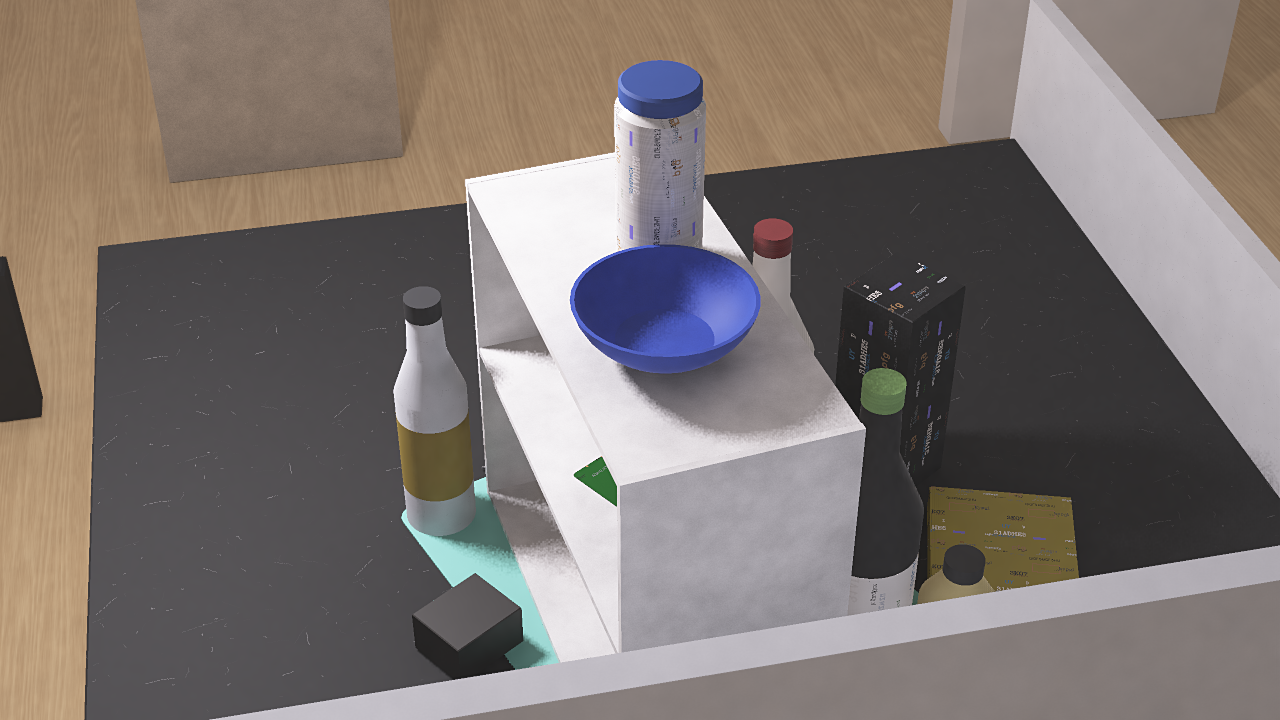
<question>the depth at the bottle at <433, 423>?
a) 1.5 meters b) 2.4 meters</question>
<answer>a) 1.5 meters</answer>
<question>What's the range from the camera to the point at <457, 500>?
a) 1.5 meters b) 1.0 meters c) 0.4 meters d) 0.6 meters</question>
<answer>a) 1.5 meters</answer>
<question>How much farther into the scene does the point at <297, 62> lie than the box at <907, 340>?
a) 1.5 meters b) 0.7 meters</question>
<answer>a) 1.5 meters</answer>
